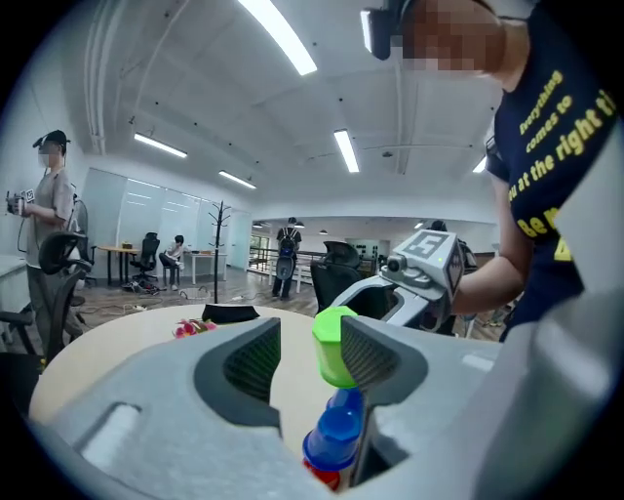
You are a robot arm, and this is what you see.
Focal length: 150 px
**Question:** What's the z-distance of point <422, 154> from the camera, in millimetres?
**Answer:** approx. 2722 mm

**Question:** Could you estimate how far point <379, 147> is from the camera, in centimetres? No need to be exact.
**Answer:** approx. 236 cm

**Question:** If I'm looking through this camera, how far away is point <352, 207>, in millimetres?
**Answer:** approx. 4113 mm

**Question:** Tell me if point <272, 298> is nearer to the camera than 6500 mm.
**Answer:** yes

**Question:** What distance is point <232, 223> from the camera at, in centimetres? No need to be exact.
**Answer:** approx. 532 cm

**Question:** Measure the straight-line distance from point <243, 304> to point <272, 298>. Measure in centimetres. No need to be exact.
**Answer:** approx. 69 cm

